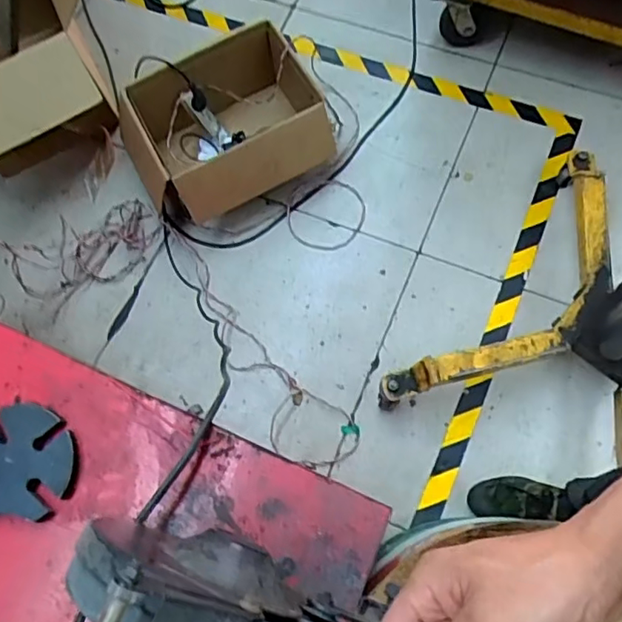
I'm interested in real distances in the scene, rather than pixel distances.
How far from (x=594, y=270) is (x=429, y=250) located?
1.190 feet

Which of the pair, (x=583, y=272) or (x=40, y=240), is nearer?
(x=583, y=272)

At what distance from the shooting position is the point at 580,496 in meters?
1.025

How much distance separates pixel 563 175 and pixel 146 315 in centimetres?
104.2

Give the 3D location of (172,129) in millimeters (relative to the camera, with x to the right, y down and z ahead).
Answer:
(-340, -448, 1444)

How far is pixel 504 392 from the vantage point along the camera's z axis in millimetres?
1267

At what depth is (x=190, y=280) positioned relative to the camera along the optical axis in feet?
4.535

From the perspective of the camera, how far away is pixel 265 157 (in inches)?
51.62

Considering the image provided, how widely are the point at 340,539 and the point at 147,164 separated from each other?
112.9 centimetres

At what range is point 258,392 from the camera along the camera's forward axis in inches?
51.72

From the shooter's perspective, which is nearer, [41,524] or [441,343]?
[41,524]

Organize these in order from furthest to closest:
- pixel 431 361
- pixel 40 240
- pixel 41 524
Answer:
pixel 40 240, pixel 431 361, pixel 41 524

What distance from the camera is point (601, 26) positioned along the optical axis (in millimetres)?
1277

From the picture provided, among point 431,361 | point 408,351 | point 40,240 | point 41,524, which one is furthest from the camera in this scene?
point 40,240

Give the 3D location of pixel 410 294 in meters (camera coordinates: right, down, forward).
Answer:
(0.232, -0.039, 1.363)

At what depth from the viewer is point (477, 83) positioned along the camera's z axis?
1478 millimetres

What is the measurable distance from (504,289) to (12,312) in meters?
1.187

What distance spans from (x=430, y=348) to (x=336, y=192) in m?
0.454

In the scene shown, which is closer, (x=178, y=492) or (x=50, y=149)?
(x=178, y=492)

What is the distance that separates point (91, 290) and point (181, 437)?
102.3 cm

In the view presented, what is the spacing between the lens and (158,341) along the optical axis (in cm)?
136.6

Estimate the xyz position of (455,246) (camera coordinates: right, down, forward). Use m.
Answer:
(0.346, -0.155, 1.401)

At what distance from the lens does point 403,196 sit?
4.741 feet
